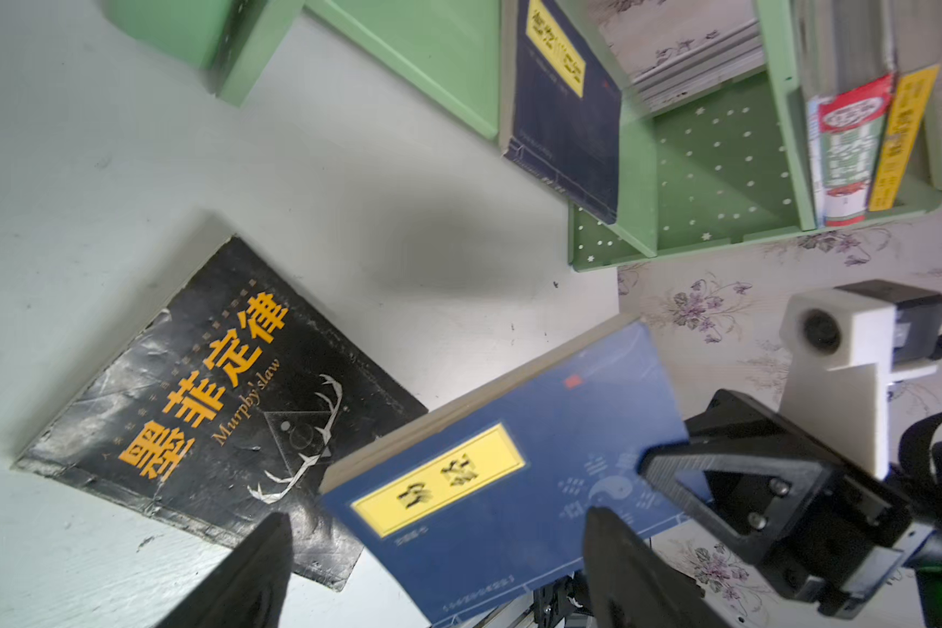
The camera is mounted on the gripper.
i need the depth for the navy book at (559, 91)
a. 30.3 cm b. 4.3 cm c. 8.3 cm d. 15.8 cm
a
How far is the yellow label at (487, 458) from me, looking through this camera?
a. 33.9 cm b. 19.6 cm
b
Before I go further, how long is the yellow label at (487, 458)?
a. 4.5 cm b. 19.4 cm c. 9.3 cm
c
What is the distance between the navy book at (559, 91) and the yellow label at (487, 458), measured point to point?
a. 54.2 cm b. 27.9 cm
b
